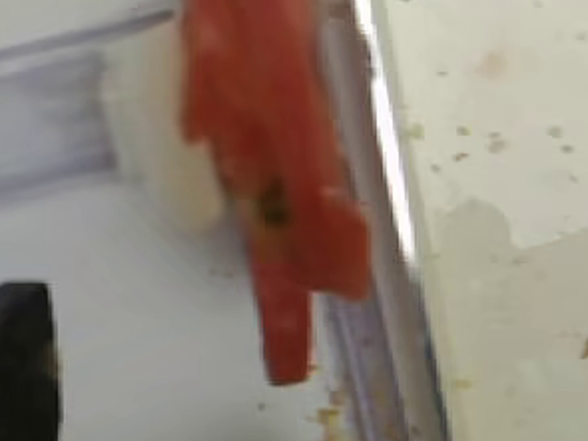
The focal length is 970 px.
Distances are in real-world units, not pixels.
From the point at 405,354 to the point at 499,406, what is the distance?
0.099 feet

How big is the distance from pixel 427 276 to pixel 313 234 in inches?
3.09

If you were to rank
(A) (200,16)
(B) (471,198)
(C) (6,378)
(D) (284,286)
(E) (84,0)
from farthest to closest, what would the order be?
(B) (471,198) > (E) (84,0) > (D) (284,286) > (A) (200,16) > (C) (6,378)

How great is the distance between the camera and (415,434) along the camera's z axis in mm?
262

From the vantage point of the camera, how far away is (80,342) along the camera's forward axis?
0.242 metres

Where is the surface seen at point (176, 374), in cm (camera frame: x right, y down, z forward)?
(-2.9, 3.7, 24.8)

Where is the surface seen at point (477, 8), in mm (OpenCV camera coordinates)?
(43, -50, 225)

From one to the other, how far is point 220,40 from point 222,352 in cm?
10.4

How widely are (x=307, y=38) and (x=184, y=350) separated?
109mm

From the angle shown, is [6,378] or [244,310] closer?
[6,378]

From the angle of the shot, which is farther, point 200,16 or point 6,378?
point 200,16

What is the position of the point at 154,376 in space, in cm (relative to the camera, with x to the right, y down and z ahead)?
(-3.4, 3.8, 24.7)

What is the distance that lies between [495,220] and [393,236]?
2.6cm

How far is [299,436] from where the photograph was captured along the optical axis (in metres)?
0.259

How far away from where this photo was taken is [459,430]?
0.262 meters

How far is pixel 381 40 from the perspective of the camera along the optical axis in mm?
225

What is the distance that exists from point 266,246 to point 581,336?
0.111 m

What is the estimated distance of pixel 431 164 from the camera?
0.777 ft

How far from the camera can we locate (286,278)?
0.614 ft

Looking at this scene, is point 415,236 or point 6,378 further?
point 415,236

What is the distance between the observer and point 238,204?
18.5cm

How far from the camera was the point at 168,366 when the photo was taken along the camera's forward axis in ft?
0.811

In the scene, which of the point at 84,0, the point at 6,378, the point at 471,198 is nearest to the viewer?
the point at 6,378
